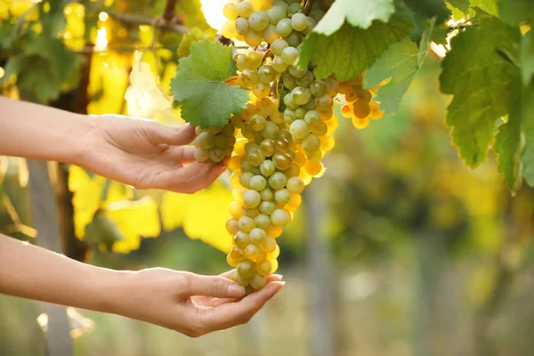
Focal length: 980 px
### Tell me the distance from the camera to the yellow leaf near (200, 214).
About 161 cm

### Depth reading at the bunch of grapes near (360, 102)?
About 99 cm

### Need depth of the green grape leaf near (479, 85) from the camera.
About 88 cm

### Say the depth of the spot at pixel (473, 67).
About 87 cm

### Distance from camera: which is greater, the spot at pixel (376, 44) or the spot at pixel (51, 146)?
The spot at pixel (51, 146)

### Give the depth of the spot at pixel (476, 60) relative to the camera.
About 87 cm

